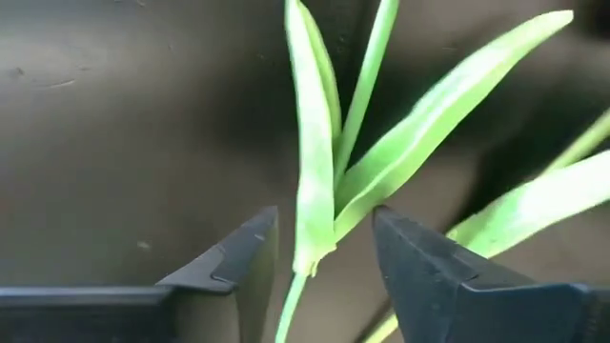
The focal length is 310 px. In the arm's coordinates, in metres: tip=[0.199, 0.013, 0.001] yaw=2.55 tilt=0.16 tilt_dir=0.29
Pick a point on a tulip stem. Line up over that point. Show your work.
Tulip stem: at (303, 257)
Where the gripper would land: (332, 221)
Offset right in the picture ≈ -0.009 m
Offset up in the picture ≈ -0.004 m
Picture right, in the arm's axes = (cos(yaw), sin(yaw)) = (cos(2.55), sin(2.55)) = (-0.830, 0.558)
Picture up, in the arm's axes = (-sin(yaw), cos(yaw)) = (-0.558, -0.830)
Move = offset right * picture right + offset up * picture up = -0.009 * (-0.830, 0.558) + (-0.004) * (-0.558, -0.830) = (0.010, -0.002) m
Target = tip + move = (0.199, 0.013) + (0.010, -0.002) = (0.209, 0.011) m
Distance to move = sqrt(0.010^2 + (-0.002)^2) = 0.010 m
Lined up before the move (within 0.02 m)? 0.010 < 0.02, so yes
